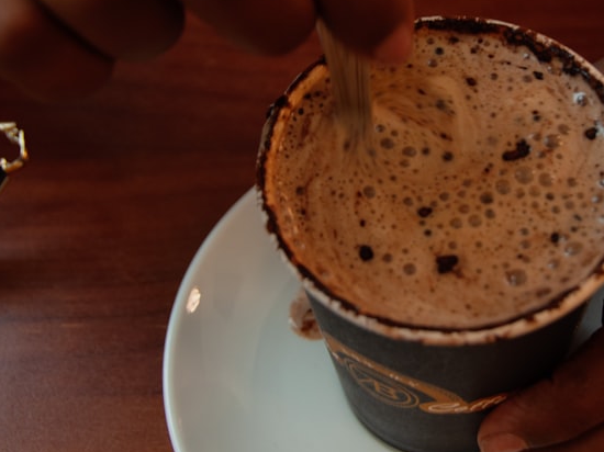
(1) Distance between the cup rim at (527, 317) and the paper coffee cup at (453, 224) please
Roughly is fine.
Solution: The cup rim at (527, 317) and the paper coffee cup at (453, 224) sit about 0.04 meters from each other.
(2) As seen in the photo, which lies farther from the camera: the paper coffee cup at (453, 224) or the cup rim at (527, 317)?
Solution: For the paper coffee cup at (453, 224) versus the cup rim at (527, 317), the deeper object is the paper coffee cup.
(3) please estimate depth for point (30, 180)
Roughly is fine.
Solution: The distance from the camera to point (30, 180) is 0.33 meters.
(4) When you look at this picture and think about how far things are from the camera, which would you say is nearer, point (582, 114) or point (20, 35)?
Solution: Checking point (582, 114) against point (20, 35), the one with less depth is point (20, 35).
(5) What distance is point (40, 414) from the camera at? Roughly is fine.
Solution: Looking through the camera, point (40, 414) is about 0.28 meters away.
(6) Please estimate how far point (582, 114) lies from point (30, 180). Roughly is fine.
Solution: The real-world distance between point (582, 114) and point (30, 180) is approximately 0.17 meters.
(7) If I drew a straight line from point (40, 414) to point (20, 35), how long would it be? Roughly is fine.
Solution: The distance from point (40, 414) to point (20, 35) is 0.12 meters.
